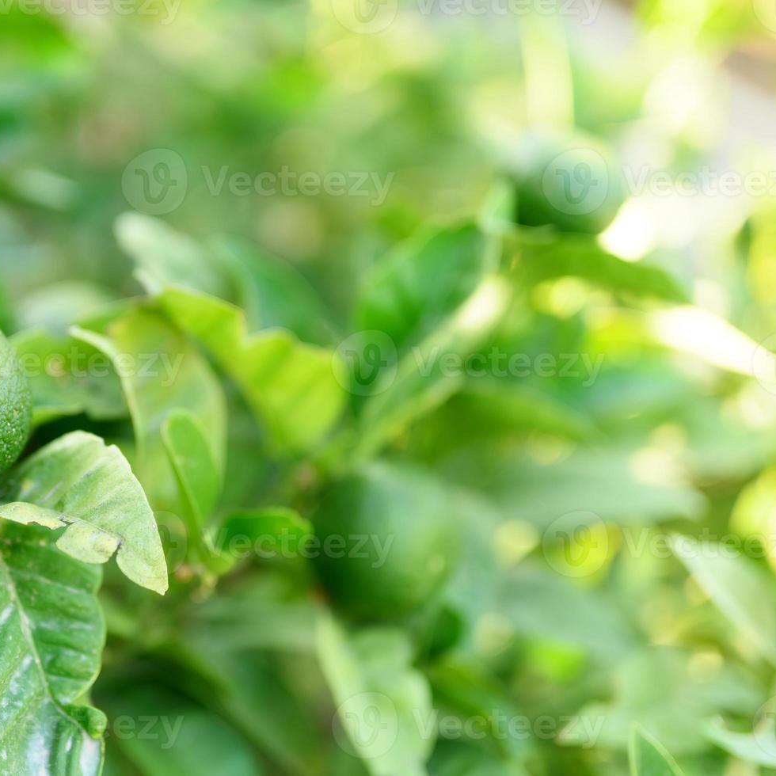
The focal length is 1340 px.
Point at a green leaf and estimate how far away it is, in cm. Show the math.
Pixel: (83, 505)
Edges: (16, 470), (165, 557)
Apparent span = sqrt((165 - 16)^2 + (557 - 470)^2) = 173 px
Real span: about 3.9 cm
Depth = focal length * real span / apparent span = 1340 * 3.9 / 173 = 30.2 cm
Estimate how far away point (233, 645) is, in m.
0.432
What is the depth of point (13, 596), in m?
0.318
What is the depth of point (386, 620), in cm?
43.1
